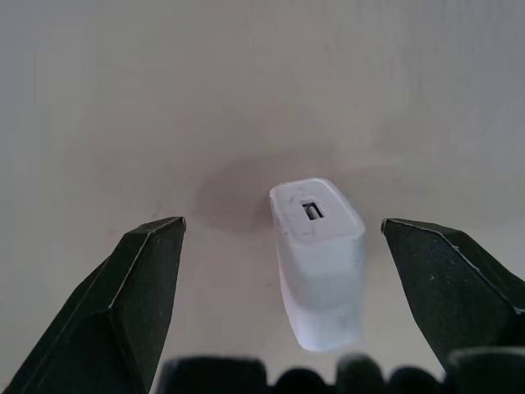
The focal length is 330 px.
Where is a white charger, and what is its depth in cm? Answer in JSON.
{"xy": [317, 227], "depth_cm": 8.8}
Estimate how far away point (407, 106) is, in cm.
11.7
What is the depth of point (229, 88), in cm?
10.5
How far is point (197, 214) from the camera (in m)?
0.123
